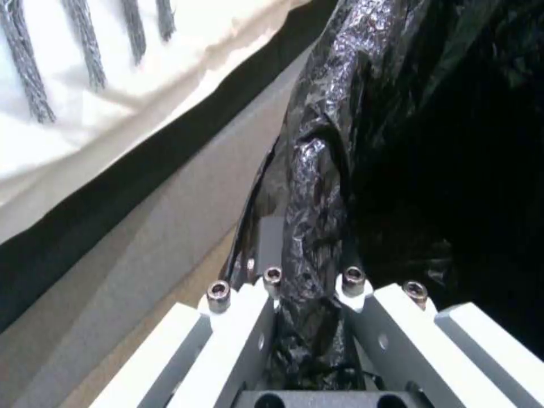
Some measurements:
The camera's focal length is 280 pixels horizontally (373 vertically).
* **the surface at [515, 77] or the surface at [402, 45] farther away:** the surface at [515, 77]
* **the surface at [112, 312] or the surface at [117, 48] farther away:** the surface at [112, 312]
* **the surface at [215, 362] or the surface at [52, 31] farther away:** the surface at [52, 31]
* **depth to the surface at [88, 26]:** 23.9 centimeters
